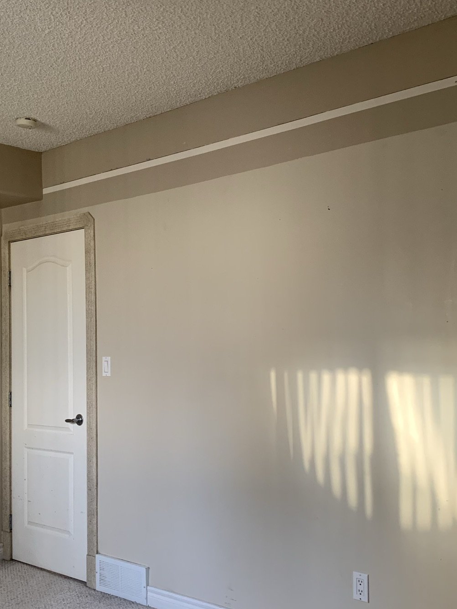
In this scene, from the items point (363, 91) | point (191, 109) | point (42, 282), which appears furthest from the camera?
point (42, 282)

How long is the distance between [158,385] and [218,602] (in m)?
1.15

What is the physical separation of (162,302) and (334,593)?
66.1 inches

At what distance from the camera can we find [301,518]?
3033 mm

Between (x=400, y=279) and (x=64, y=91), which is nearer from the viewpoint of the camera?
(x=400, y=279)

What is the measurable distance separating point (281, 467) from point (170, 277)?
118 centimetres

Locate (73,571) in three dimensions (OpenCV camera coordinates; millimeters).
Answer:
(-944, 1633, 3974)

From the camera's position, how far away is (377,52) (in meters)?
2.90

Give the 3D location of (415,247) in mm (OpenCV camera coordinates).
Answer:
(765, -232, 2758)

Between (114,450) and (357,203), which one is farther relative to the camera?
(114,450)

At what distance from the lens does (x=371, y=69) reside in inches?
115

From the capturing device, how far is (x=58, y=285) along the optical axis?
13.7 feet

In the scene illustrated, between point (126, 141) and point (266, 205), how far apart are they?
111 cm

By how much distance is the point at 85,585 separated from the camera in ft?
12.7

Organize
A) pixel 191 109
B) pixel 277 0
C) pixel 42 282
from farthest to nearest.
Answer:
pixel 42 282
pixel 191 109
pixel 277 0

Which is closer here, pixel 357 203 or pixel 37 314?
pixel 357 203

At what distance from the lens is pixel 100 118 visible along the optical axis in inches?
147

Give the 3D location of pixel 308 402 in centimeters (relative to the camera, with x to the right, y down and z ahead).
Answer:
(36, 45, 303)

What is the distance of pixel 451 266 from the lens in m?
2.67

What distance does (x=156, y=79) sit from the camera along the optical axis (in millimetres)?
3209

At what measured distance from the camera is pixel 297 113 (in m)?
3.14

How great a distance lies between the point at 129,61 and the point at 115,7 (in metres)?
0.52

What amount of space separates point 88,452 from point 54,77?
6.97 feet
